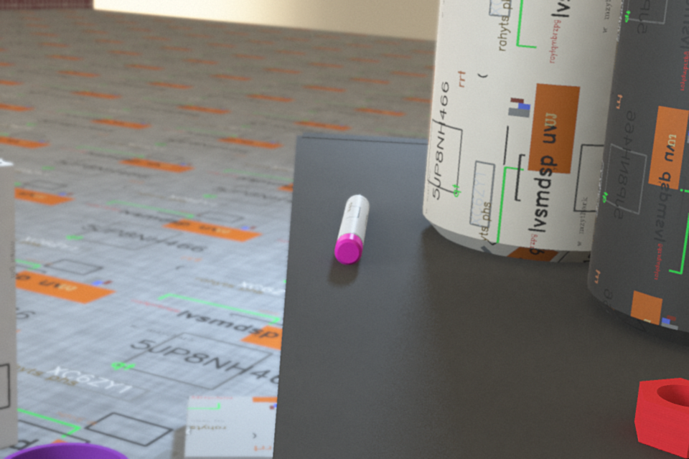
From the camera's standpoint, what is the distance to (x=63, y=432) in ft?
2.540

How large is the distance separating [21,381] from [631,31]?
67.5 centimetres

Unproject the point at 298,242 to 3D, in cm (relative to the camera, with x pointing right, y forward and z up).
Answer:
(-1.6, 38.7, -0.5)

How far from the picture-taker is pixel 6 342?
0.727 meters

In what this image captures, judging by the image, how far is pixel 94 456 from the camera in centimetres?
52.7

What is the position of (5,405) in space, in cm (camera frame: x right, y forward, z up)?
(-23.3, 73.7, -12.1)

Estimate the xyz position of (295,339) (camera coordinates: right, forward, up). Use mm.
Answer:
(-13, 288, -30)

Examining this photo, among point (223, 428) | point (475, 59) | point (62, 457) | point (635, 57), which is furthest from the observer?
point (223, 428)

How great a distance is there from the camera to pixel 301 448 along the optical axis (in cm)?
22.4

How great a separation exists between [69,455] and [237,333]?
472mm

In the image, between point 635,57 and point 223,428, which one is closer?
point 635,57

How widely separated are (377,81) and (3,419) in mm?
2522

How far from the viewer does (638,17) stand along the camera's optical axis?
0.298 meters

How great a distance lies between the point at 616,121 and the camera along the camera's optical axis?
0.310 m

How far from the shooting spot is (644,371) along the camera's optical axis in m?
0.281

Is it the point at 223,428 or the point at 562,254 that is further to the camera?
the point at 223,428

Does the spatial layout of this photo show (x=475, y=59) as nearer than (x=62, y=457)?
Yes

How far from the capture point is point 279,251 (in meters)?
1.283

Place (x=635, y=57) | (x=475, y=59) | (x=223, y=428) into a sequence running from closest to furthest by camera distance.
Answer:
(x=635, y=57)
(x=475, y=59)
(x=223, y=428)

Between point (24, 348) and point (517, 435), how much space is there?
29.92 inches

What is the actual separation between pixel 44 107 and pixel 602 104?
2.059 metres

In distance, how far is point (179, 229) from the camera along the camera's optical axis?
1.352 metres
